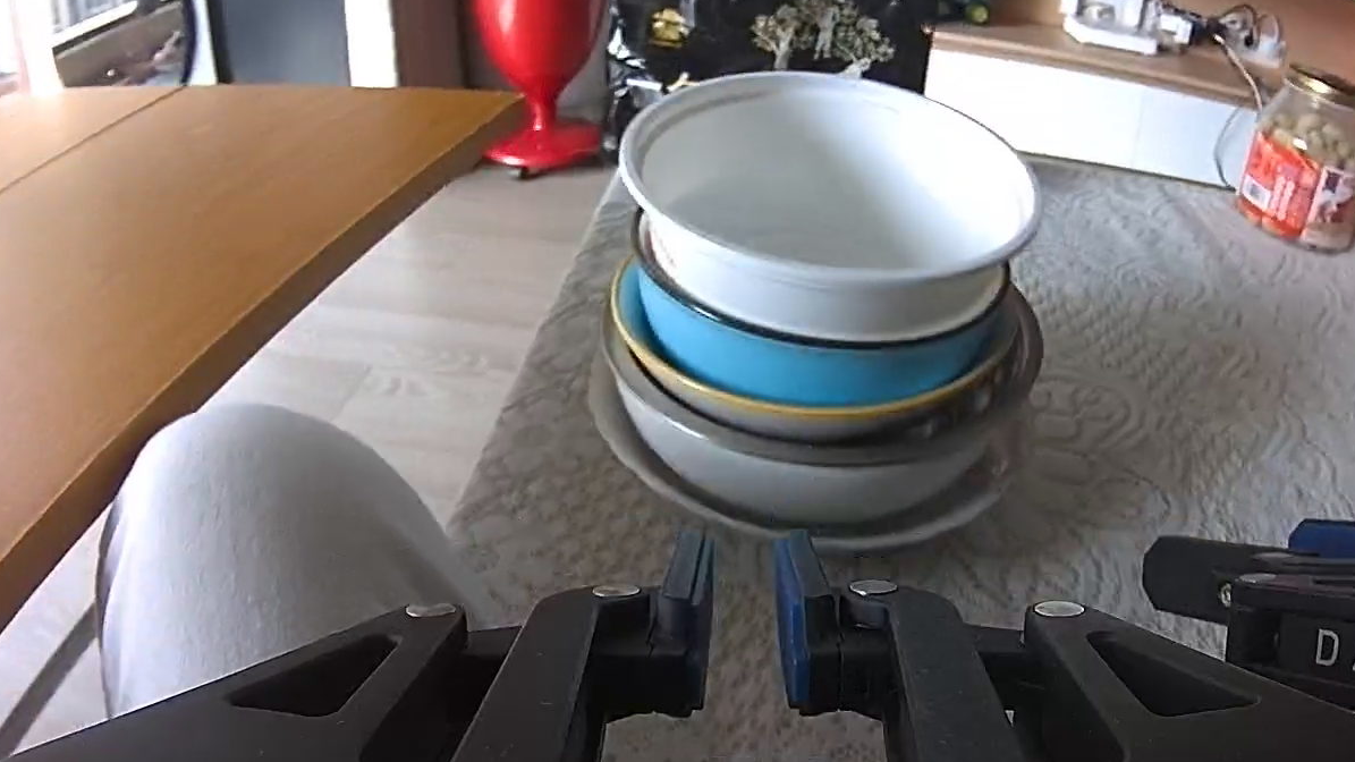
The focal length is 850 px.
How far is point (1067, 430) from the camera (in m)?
0.408
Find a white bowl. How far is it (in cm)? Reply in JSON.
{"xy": [814, 208], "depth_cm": 36.6}
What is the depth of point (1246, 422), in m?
0.417
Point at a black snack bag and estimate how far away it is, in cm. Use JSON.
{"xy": [688, 18], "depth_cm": 58.6}
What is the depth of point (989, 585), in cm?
32.2
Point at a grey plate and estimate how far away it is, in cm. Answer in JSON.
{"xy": [965, 499], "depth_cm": 31.5}
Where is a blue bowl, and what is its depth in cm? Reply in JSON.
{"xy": [745, 361], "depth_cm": 27.3}
